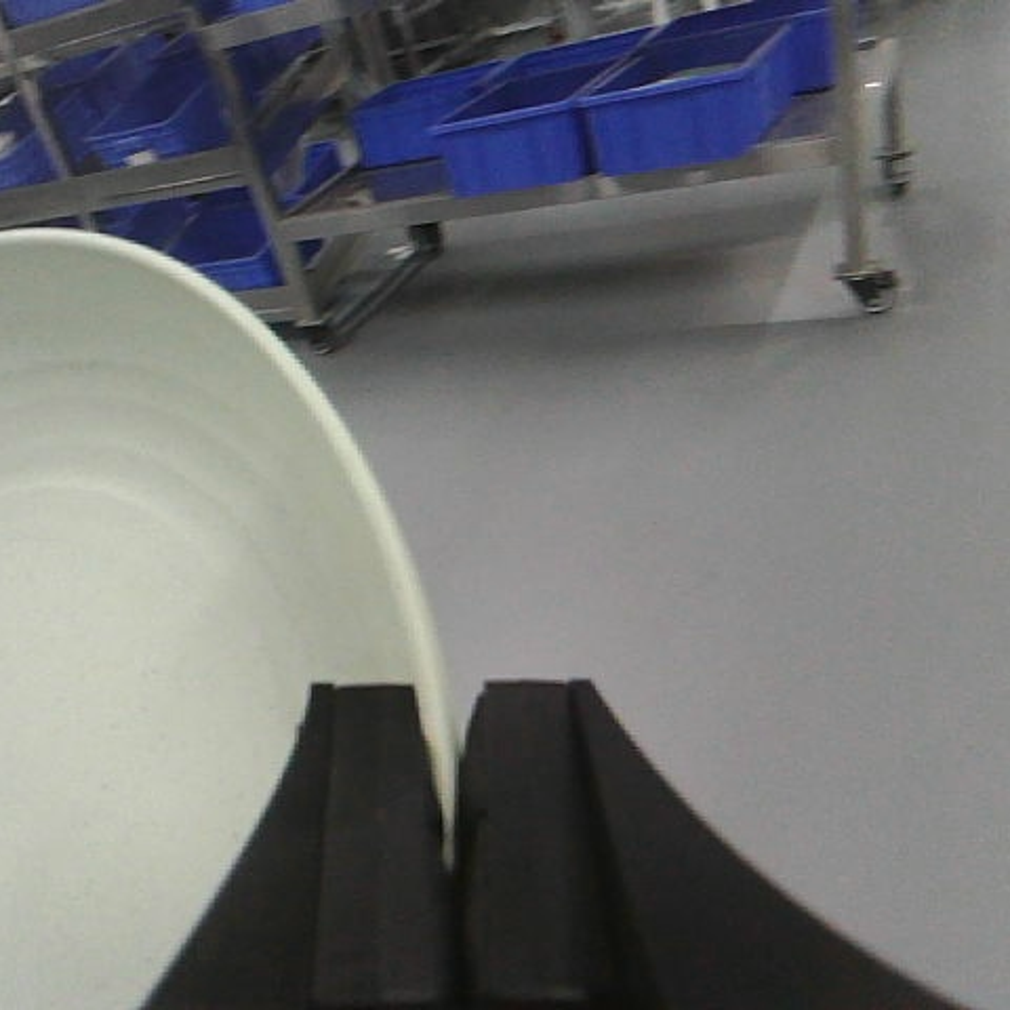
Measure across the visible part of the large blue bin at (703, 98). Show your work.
Physical size ~ 45.2 cm
Opposite edges: (586, 119), (789, 84)
Apparent size = sqrt((789 - 586)**2 + (119 - 84)**2) = 206 px
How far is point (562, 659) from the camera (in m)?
1.59
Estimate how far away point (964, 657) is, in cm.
135.5
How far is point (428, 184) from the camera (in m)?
2.65
